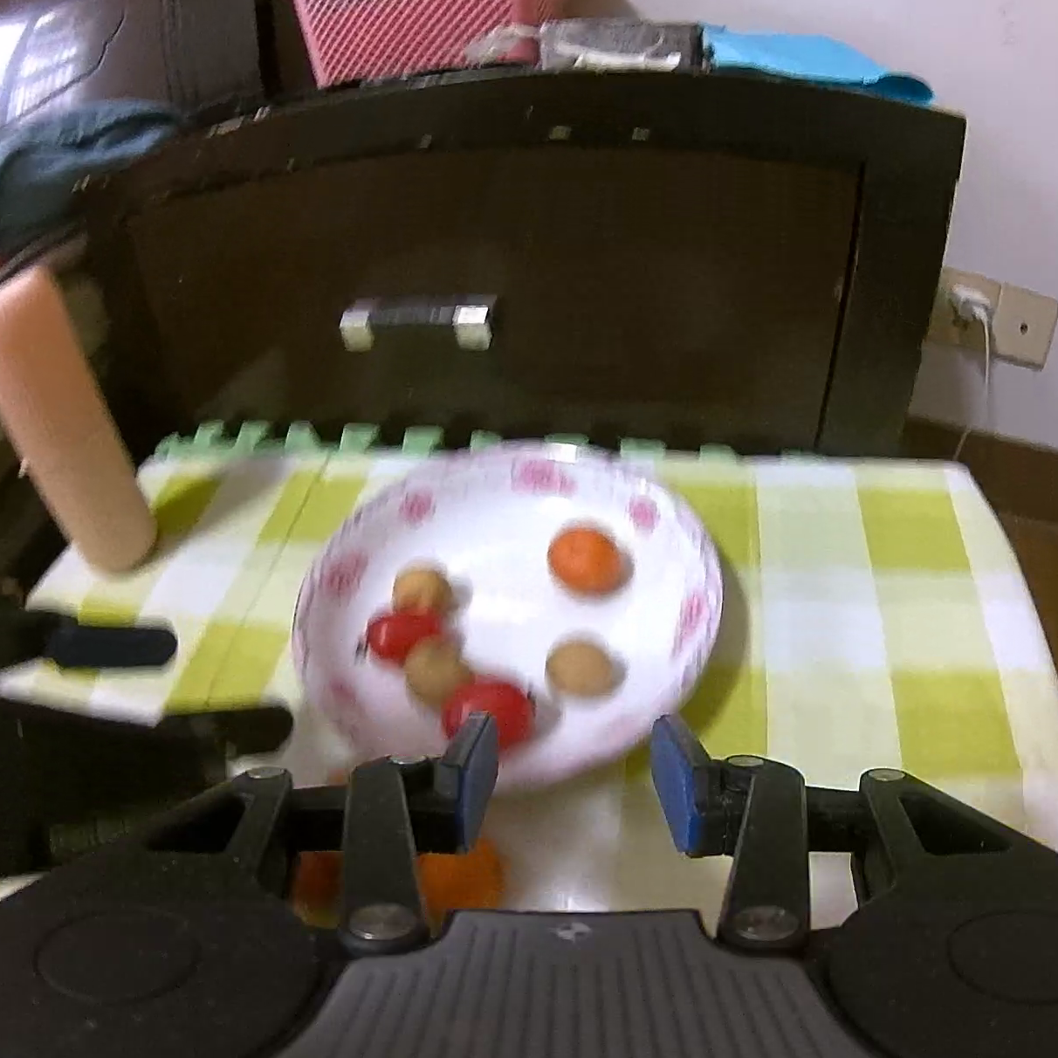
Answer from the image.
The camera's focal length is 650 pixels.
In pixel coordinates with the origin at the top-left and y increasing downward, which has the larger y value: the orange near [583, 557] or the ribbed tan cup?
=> The orange
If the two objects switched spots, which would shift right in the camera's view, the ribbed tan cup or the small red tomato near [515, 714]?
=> The ribbed tan cup
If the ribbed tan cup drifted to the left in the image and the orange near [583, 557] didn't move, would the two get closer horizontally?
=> No
